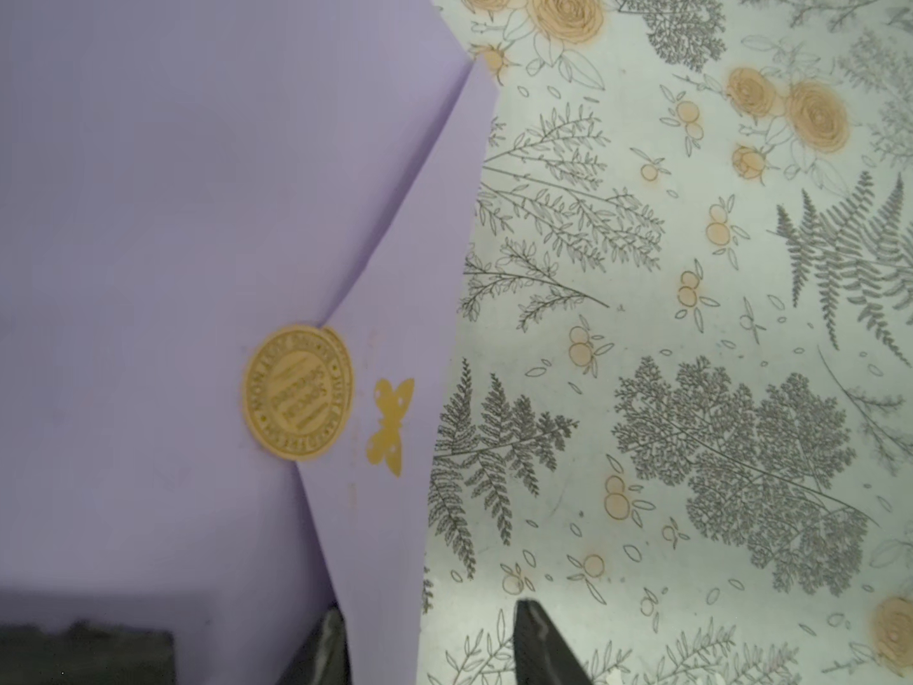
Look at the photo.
[request] is the gripper right of the lilac envelope at pixel column 93, row 264
(Y/N)
[reply] Y
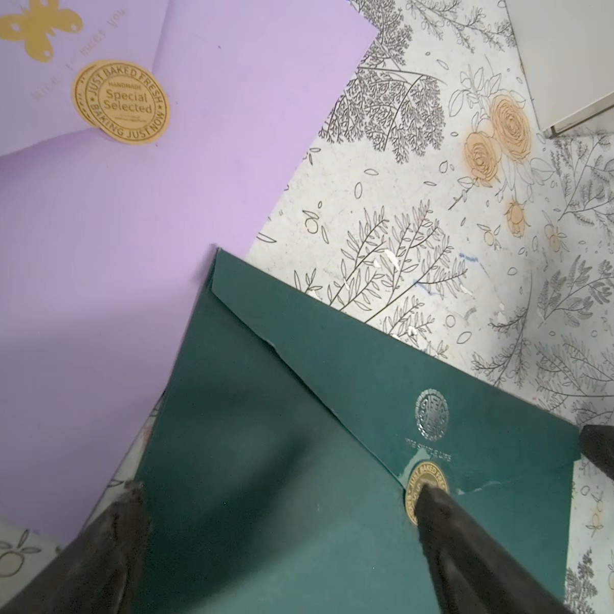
[request] is the gripper right of the gold sticker at pixel column 430, row 475
(Y/N)
[reply] N
